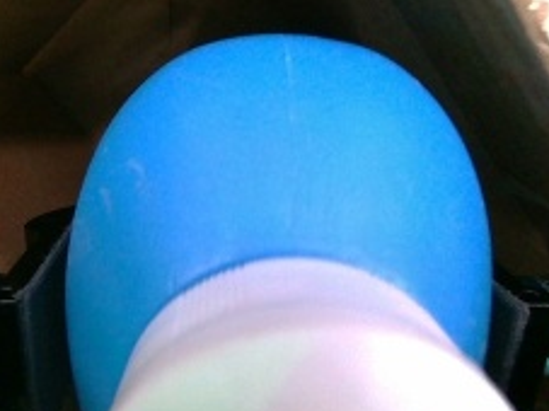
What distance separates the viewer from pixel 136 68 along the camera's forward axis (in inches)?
8.28

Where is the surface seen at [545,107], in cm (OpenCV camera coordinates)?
(3.1, -1.1, 6.6)

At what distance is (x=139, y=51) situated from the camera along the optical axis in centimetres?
20.8

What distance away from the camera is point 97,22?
0.664 feet

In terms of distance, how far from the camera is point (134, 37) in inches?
8.12

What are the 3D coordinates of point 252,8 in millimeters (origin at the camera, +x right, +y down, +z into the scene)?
(-9, -76, 207)

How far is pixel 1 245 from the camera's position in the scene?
105 millimetres

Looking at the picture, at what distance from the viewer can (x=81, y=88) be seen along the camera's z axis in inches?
8.24

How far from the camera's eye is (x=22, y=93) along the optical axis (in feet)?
0.591

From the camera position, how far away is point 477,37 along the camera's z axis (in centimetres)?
7.1

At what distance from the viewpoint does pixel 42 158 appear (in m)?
0.161
